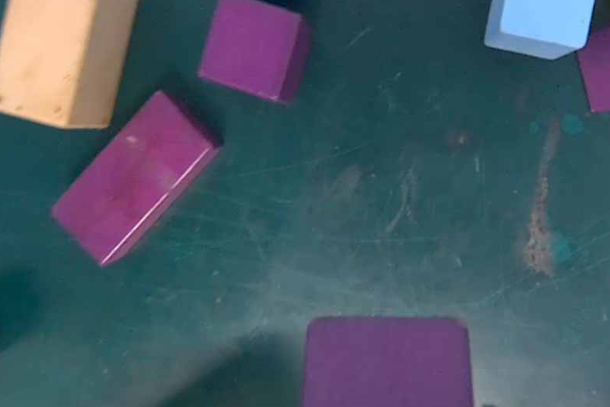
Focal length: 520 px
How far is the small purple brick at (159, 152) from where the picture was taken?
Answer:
~7.7 in
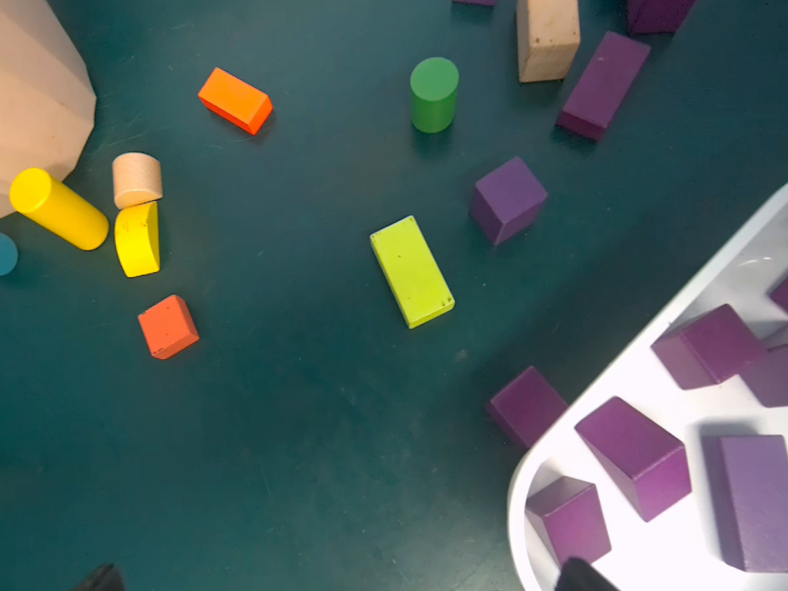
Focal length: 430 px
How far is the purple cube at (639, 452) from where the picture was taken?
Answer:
~8.5 in
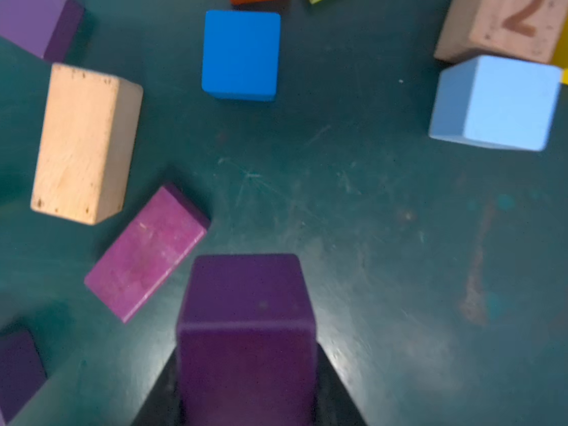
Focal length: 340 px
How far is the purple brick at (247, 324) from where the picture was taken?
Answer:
~2.8 in
